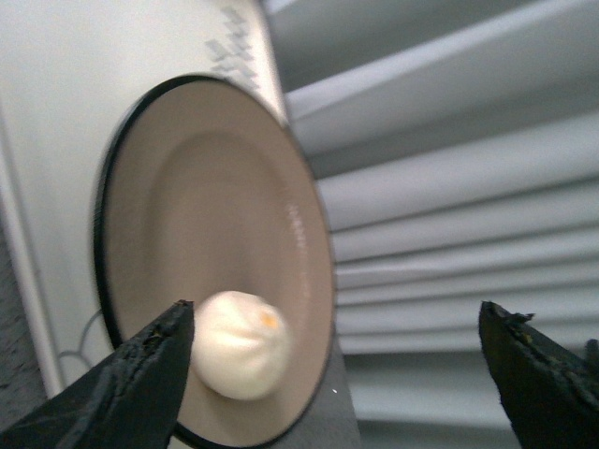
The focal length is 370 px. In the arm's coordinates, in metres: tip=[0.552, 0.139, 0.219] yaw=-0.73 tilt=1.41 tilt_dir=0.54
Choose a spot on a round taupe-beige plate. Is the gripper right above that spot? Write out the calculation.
Round taupe-beige plate: pixel (209, 210)
Spot straight below the gripper: (9, 387)
Offset right in the picture: about 0.051 m
Offset up in the picture: about 0.127 m
Picture right, in the arm's axes = (cos(yaw), sin(yaw)) = (cos(-0.73), sin(-0.73)) = (0.745, -0.667)
Picture up, in the arm's axes = (-sin(yaw), cos(yaw)) = (0.667, 0.745)
Move = offset right * picture right + offset up * picture up = 0.051 * (0.745, -0.667) + 0.127 * (0.667, 0.745) = (0.123, 0.061) m
Target = tip + move = (0.552, 0.139) + (0.123, 0.061) = (0.675, 0.200) m
Length of the move = sqrt(0.123^2 + 0.061^2) = 0.137 m
Lined up (within 0.02 m)? 0.137 >= 0.02, so no
